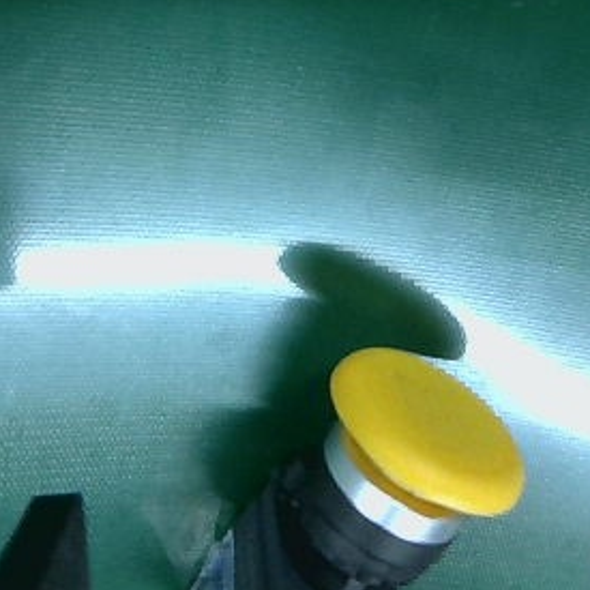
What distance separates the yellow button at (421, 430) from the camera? 6.5 inches
